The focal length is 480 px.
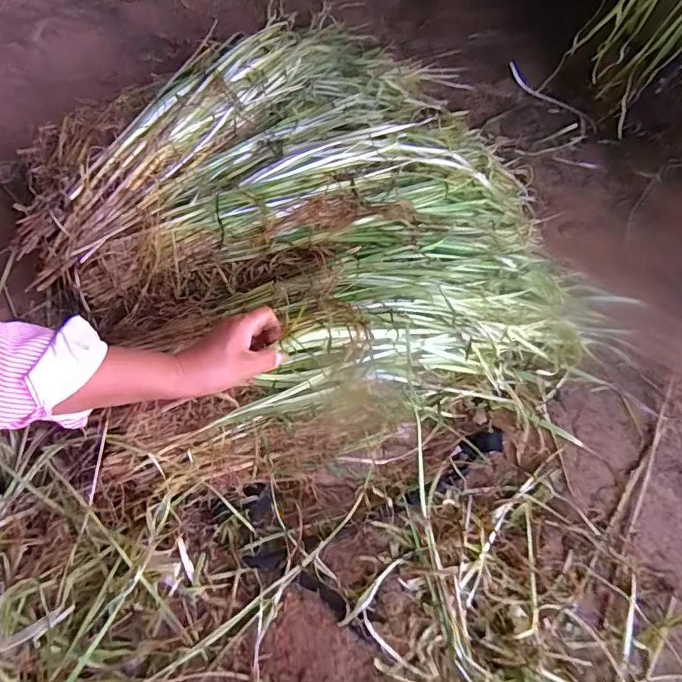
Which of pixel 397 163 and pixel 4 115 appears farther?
pixel 4 115

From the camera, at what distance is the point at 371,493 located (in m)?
0.611

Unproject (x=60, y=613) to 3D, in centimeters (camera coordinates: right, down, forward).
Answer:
(-30.8, 29.3, 51.6)

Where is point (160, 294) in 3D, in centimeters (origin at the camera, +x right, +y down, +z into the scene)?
(-25.5, -6.6, 63.2)

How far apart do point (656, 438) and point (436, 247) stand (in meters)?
0.376

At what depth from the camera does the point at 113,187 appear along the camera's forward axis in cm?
61.0

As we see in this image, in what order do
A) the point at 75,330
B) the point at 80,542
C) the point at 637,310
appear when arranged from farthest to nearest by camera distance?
the point at 637,310 → the point at 80,542 → the point at 75,330

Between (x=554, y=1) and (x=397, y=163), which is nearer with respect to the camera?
(x=397, y=163)

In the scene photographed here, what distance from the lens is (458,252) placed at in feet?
2.175

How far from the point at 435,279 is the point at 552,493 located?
0.299m

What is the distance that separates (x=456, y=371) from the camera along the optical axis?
0.650 metres

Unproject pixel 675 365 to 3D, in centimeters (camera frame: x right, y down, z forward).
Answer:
(45.2, 2.6, 74.0)

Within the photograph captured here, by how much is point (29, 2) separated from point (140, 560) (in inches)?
44.86

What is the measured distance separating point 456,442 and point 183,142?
1.792 feet

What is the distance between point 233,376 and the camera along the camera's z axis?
439 mm

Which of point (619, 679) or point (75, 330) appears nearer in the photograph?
point (75, 330)

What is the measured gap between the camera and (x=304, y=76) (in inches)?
28.08

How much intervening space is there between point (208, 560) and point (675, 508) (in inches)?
22.54

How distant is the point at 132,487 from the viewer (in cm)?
57.0

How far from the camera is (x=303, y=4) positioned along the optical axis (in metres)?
0.943

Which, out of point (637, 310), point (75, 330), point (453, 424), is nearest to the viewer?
point (75, 330)

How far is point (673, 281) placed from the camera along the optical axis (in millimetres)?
782

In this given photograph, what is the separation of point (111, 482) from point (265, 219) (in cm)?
37.9
